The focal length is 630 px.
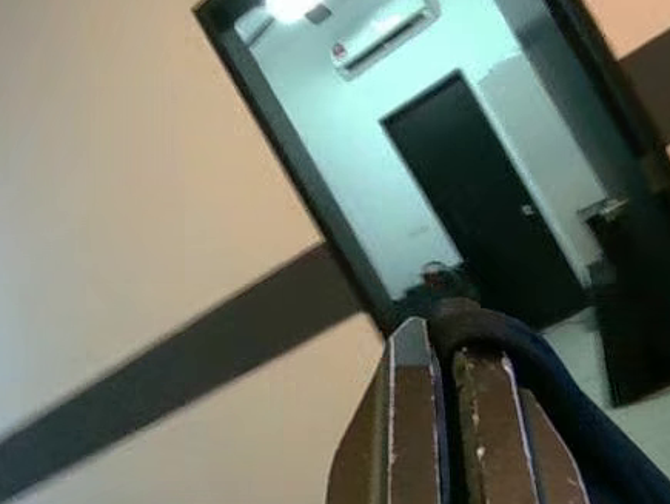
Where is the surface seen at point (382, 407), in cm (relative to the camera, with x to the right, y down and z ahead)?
(0.6, 2.0, 7.9)

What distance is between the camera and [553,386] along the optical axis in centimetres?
8.4

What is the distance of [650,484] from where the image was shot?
0.081m

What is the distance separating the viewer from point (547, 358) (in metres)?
0.087

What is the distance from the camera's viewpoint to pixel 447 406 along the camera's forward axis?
8.1 cm

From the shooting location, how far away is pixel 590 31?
1.137 metres

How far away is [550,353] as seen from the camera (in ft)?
0.288

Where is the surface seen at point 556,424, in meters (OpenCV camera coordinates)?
(0.030, 0.023, 0.083)

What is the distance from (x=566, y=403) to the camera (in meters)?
0.083

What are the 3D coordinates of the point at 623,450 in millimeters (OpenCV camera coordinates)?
(39, 27, 81)

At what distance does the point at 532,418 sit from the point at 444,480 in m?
0.014

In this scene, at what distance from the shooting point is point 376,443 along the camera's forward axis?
7.4 cm

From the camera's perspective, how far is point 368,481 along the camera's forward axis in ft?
0.232
